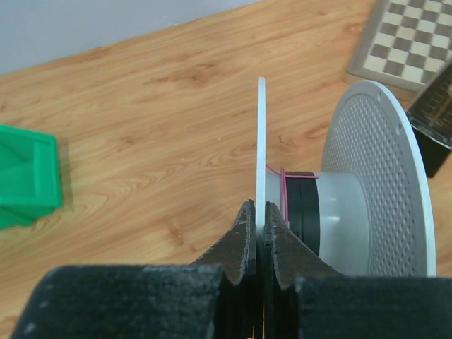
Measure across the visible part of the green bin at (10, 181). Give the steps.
Actual size ≈ 13.4 cm
Edge pixels: (10, 126), (10, 226)
Apparent size = 226 - 126 = 100 px
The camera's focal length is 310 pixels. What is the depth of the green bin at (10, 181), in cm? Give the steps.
Depth = focal length * actual size / apparent size = 310 * 13.4 / 100 = 41.5 cm
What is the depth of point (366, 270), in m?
0.165
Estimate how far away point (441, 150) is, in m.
0.385
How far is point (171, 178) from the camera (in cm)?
44.4
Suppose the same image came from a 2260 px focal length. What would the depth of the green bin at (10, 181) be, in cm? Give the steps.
Depth = focal length * actual size / apparent size = 2260 * 13.4 / 100 = 302.8 cm
